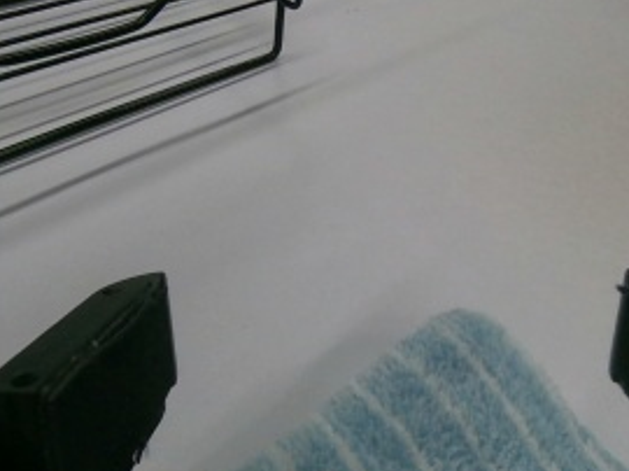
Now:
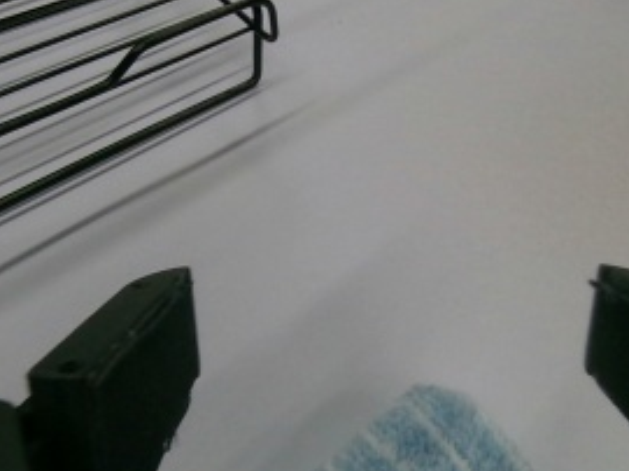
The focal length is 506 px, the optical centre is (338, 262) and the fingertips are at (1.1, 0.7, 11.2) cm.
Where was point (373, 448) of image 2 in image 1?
[400, 363]
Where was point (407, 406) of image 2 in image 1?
[433, 324]
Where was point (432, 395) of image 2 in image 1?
[459, 315]
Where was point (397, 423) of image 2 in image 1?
[424, 339]
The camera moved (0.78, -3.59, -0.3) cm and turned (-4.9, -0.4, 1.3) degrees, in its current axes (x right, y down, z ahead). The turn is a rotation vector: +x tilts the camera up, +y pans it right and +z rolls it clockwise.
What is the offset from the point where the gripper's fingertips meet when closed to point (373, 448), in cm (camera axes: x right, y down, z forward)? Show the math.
In image 1: (400, 363)
Lens distortion: small
With the camera's turn undone = (400, 363) rotated by (4.9, 0.4, -1.3) degrees = (405, 317)
Shift in y = 317 - 448 = -131 px
Pixels from centre = 317 - 262 = 55 px
Depth = (focal length * move down - pixels from centre * move ahead) / shift = (506 * (-3.59) - 55 * (-0.3)) / (-131) = (-1816.54 - (-16.5)) / (-131) = -1800.04 / (-131) = 13.7 cm
Right of the camera = (x - centre x) * depth / focal length = (373 - 338) * 13.7 / 506 = 0.9 cm
Down from the camera = (y - centre y) * depth / focal length = (448 - 262) * 13.7 / 506 = 5.0 cm
Offset = (right, down, depth) - fingertips = (0.9, 5.0, 13.7) - (1.1, 0.7, 11.2) = (-0.2, 4.3, 2.5) cm
Between the fingers? no
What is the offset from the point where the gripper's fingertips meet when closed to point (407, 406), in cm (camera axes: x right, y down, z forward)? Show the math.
In image 1: (433, 324)
Lens distortion: small
With the camera's turn undone = (433, 324) rotated by (4.9, 0.4, -1.3) degrees = (437, 278)
Shift in y = 278 - 406 = -128 px
Pixels from centre = 278 - 262 = 16 px
Depth = (focal length * move down - pixels from centre * move ahead) / shift = (506 * (-3.59) - 16 * (-0.3)) / (-128) = (-1816.54 - (-4.8)) / (-128) = -1811.74 / (-128) = 14.2 cm
Right of the camera = (x - centre x) * depth / focal length = (407 - 338) * 14.2 / 506 = 1.9 cm
Down from the camera = (y - centre y) * depth / focal length = (406 - 262) * 14.2 / 506 = 4.0 cm
Offset = (right, down, depth) - fingertips = (1.9, 4.0, 14.2) - (1.1, 0.7, 11.2) = (0.8, 3.3, 3.0) cm
Between the fingers? no
